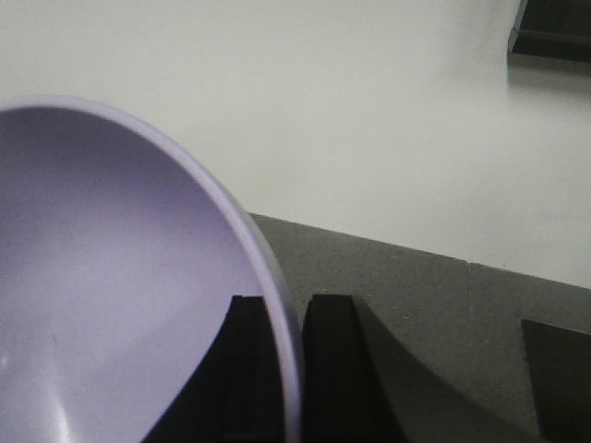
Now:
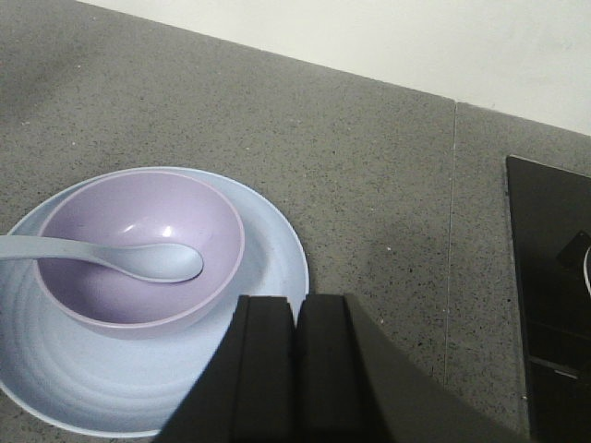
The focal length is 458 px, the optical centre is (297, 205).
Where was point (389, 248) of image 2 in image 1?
hidden
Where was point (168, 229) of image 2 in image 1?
hidden
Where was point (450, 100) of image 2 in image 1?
[462, 261]
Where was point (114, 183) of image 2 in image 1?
hidden
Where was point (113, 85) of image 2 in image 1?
hidden
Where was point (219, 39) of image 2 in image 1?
[253, 213]
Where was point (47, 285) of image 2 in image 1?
out of view
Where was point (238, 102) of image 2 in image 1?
hidden
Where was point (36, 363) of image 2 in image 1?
out of view
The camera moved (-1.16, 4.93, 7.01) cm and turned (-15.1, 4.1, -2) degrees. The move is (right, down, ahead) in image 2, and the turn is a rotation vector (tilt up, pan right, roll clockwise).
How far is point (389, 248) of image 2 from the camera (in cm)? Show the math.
In image 1: hidden, so can't triangulate
Depth: about 41.0 cm
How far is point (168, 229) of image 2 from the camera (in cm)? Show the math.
In image 1: hidden, so can't triangulate
Depth: about 36.4 cm
